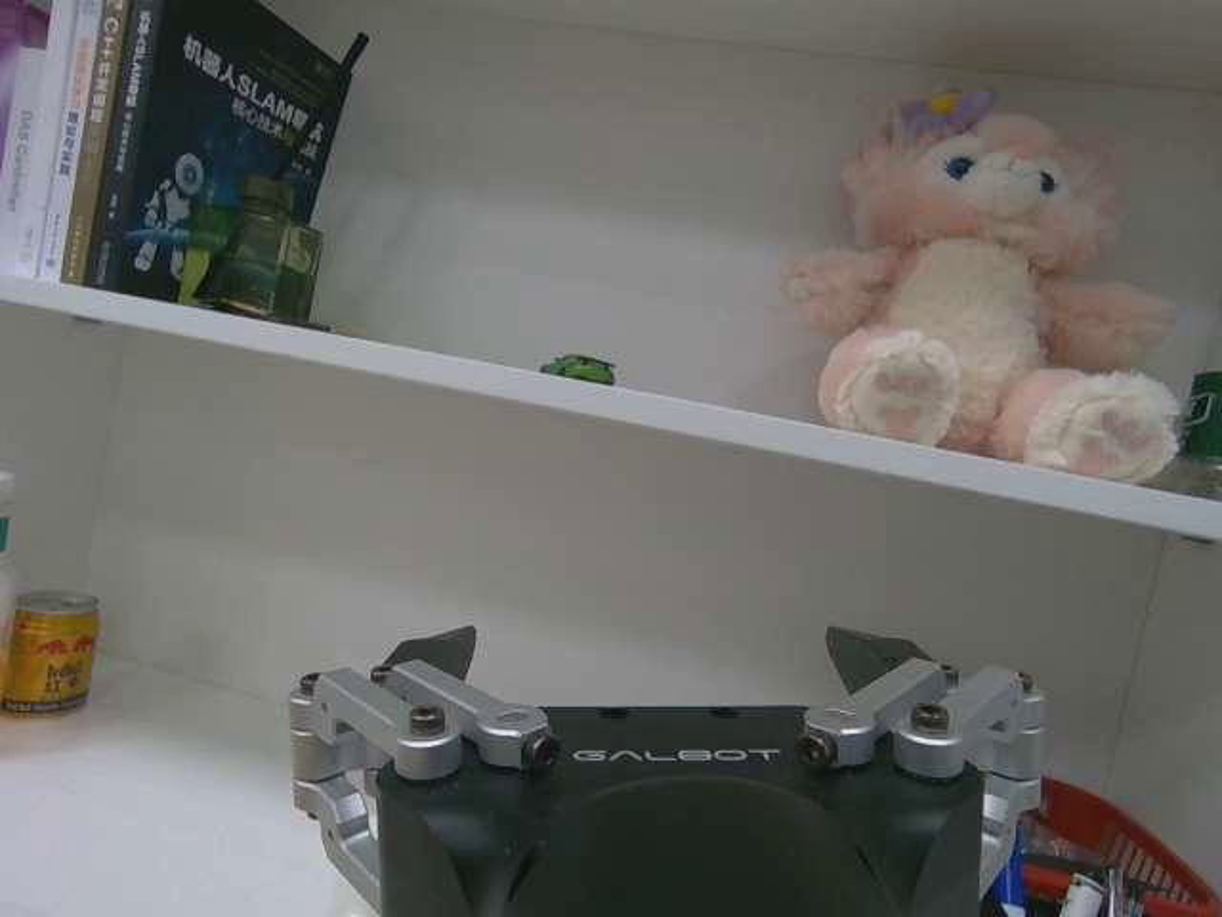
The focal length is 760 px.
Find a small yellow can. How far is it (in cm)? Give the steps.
Position in the image: (48, 652)
Endpoints: (42, 711), (60, 590)
Size in pixels = √((60 − 42)² + (711 − 590)²) = 122 px
True size ≈ 9.8 cm
Distance from the camera = focal length × true size / size in pixels = 760 × 9.8 / 122 = 61.0 cm
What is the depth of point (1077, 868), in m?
0.474
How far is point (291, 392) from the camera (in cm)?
71.8
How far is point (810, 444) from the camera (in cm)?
40.3
